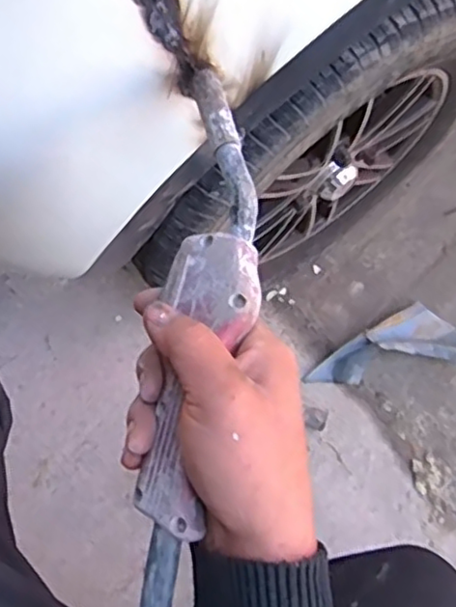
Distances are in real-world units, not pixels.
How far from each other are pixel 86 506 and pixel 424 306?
0.59 meters

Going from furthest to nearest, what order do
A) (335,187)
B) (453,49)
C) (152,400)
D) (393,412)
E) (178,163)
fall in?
(393,412) > (335,187) > (453,49) > (178,163) > (152,400)

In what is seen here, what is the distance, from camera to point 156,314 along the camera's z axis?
335mm

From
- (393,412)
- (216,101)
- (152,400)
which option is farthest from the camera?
(393,412)

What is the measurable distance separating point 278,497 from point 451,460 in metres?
0.76

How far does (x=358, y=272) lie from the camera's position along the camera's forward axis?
1.07 metres

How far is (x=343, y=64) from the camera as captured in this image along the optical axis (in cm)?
56.8

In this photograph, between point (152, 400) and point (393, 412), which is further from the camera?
point (393, 412)

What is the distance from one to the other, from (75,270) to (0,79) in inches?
10.42

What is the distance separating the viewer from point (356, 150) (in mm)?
805

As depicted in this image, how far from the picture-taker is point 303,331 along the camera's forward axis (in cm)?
102.9

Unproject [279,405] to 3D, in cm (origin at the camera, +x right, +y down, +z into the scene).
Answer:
(2.5, 4.9, 31.9)

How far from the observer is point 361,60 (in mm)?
575

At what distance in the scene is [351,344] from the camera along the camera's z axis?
102.3 centimetres

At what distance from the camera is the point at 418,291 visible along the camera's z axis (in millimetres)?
1077

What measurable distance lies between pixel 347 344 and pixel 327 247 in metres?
0.16

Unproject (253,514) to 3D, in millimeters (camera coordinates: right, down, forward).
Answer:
(11, 97, 307)

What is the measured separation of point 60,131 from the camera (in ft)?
1.37

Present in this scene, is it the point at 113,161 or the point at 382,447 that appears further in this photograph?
the point at 382,447

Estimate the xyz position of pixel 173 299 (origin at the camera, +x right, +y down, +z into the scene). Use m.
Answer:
(-0.030, -0.002, 0.355)

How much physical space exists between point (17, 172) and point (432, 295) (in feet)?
2.60

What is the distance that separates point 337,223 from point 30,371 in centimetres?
51.1

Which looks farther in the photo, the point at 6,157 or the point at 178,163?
the point at 178,163
